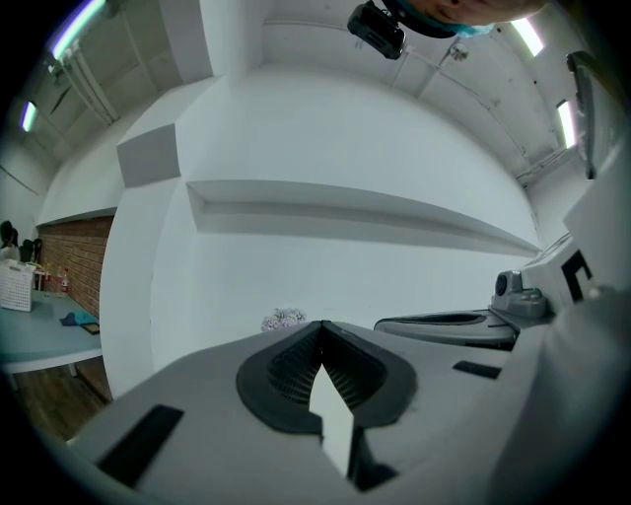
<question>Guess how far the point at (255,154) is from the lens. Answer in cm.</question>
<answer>48.5 cm</answer>
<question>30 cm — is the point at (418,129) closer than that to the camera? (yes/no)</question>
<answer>No</answer>
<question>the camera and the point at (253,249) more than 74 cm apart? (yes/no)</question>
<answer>No</answer>
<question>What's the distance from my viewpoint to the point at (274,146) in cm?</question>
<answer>50.2 cm</answer>
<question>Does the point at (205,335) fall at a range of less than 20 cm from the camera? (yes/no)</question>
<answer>No</answer>
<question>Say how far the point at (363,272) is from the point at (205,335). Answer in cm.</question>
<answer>68.0 cm</answer>
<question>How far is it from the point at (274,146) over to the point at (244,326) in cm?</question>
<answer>69.8 cm</answer>
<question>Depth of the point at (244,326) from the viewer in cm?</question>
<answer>48.2 cm</answer>
